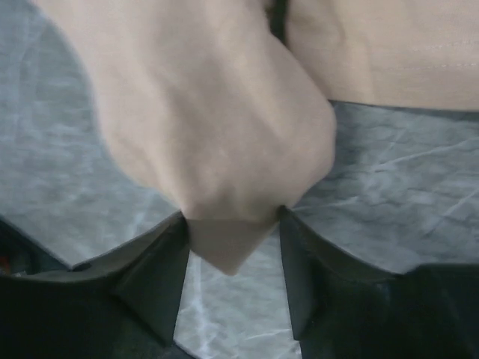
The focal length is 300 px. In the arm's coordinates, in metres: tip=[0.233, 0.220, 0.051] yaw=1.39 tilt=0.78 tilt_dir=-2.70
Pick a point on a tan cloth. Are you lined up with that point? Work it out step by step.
Tan cloth: pixel (215, 117)
Where the gripper would land if it went straight down: (235, 214)
Offset right in the picture ≈ -0.002 m
Offset up in the picture ≈ 0.048 m
Picture right, in the arm's axes = (cos(yaw), sin(yaw)) = (cos(1.39), sin(1.39)) = (0.180, 0.984)
Picture up, in the arm's axes = (-sin(yaw), cos(yaw)) = (-0.984, 0.180)
Move = offset right × picture right + offset up × picture up = -0.002 × (0.180, 0.984) + 0.048 × (-0.984, 0.180) = (-0.048, 0.007) m
Target = tip + move = (0.233, 0.220) + (-0.048, 0.007) = (0.185, 0.227) m
Distance to move = √((-0.048)² + 0.007²) = 0.049 m
Lined up (within 0.02 m)? 0.049 ≥ 0.02, so no
